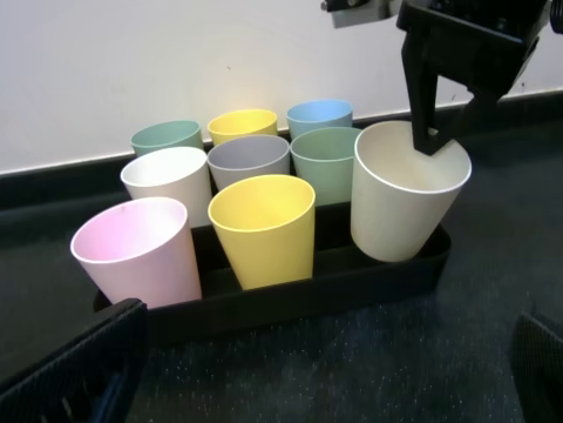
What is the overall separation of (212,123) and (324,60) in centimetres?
15.9

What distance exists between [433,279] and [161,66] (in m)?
0.40

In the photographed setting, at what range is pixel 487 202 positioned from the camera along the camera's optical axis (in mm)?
389

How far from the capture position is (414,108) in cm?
23.5

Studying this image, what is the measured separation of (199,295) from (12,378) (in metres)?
0.24

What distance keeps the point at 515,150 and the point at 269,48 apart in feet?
1.14

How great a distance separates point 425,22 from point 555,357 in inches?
6.85

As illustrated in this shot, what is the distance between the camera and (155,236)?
1.014ft

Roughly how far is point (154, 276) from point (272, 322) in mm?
93

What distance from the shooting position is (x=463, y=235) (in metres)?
0.35

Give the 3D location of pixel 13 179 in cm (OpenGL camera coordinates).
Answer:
(-34.4, 4.1, -51.3)

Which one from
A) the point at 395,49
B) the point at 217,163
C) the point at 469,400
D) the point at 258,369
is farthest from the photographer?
the point at 395,49

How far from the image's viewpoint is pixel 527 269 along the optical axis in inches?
11.94

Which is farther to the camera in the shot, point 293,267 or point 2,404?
point 293,267

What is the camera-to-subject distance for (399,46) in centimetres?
47.0

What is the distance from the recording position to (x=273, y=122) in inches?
17.35

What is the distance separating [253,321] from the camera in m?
0.29

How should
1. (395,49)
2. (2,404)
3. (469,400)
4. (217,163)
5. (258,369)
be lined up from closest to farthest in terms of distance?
1. (2,404)
2. (469,400)
3. (258,369)
4. (217,163)
5. (395,49)

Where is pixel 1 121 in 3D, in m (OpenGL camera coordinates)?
(-0.344, 0.111, -0.493)

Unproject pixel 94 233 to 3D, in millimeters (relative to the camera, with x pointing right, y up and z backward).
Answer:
(-135, -16, -286)

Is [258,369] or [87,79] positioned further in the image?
[87,79]

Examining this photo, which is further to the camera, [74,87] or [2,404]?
[74,87]

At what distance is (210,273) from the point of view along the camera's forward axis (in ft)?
1.18
